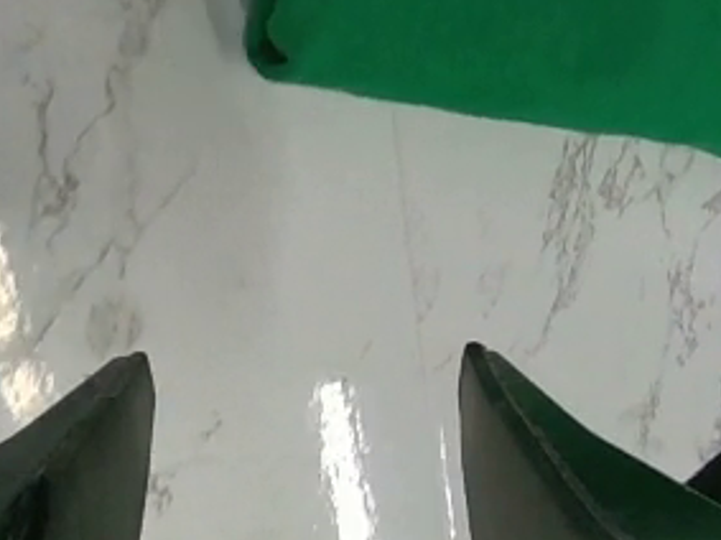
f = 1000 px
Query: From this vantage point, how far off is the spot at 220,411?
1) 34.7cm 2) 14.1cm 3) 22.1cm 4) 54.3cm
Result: 3)
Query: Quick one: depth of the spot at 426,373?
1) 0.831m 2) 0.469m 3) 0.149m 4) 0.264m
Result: 4)
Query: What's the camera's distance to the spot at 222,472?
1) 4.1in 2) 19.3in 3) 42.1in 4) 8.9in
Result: 4)
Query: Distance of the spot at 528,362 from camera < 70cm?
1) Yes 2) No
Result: 1)
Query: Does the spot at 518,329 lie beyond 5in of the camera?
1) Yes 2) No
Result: 1)
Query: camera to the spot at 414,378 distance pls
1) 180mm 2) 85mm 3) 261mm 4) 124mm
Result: 3)
